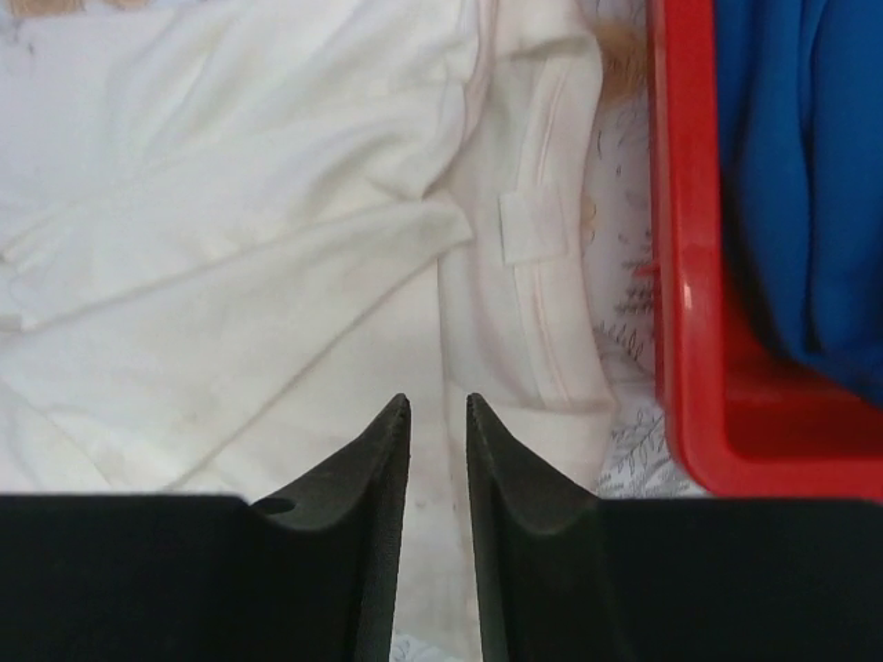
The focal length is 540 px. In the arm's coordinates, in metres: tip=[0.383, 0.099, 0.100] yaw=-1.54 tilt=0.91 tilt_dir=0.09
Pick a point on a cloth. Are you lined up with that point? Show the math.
Cloth: at (249, 275)
Spot straight below the gripper: (455, 387)
Gap right in the image ~ -0.094 m
Gap up in the image ~ 0.050 m
Image right, in the arm's axes = (cos(yaw), sin(yaw)) = (cos(-1.54), sin(-1.54)) = (0.031, -1.000)
Image up, in the arm's axes = (-sin(yaw), cos(yaw)) = (1.000, 0.031)
Move = gap right * image right + gap up * image up = -0.094 * (0.031, -1.000) + 0.050 * (1.000, 0.031) = (0.047, 0.096) m
Goal = tip + move = (0.383, 0.099) + (0.047, 0.096) = (0.430, 0.195) m
Length of the move = sqrt(0.047**2 + 0.096**2) = 0.107 m
Lined up (within 0.02 m)? 0.107 >= 0.02, so no
